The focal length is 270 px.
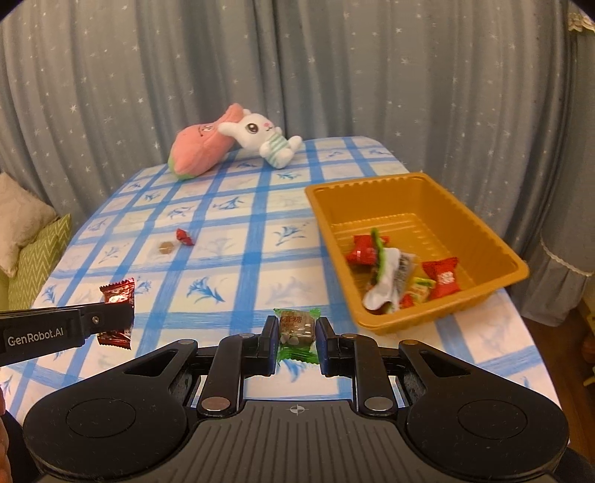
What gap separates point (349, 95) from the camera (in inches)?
30.62

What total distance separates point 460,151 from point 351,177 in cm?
68.5

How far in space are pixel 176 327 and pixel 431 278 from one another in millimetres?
317

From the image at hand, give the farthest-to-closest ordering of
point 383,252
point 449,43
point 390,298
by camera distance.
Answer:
point 449,43, point 383,252, point 390,298

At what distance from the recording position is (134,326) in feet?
1.043

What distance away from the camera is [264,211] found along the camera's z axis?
495 millimetres

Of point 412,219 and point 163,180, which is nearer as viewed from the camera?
point 412,219

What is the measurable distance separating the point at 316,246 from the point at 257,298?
0.122m

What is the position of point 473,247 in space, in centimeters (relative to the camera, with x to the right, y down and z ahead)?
(23.2, -1.3, 31.3)

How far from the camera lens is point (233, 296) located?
347mm

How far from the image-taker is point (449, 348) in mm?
250

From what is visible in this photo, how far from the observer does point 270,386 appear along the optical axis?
0.817 feet

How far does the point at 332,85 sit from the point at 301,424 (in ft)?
2.997

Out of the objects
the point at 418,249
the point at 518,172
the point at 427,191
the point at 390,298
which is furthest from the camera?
the point at 518,172

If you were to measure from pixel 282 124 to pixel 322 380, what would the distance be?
789 millimetres

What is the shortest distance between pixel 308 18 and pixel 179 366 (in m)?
0.844

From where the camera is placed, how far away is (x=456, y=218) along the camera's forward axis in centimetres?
34.5

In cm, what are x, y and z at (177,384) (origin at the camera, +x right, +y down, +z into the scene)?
(-3.3, 3.5, 6.7)

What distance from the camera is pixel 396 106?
776 mm

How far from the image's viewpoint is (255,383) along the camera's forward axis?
25.2cm

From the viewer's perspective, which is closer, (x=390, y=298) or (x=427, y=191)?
(x=390, y=298)

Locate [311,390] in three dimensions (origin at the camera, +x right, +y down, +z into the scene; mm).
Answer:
(14, 125, 242)

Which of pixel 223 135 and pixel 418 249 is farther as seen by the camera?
pixel 223 135
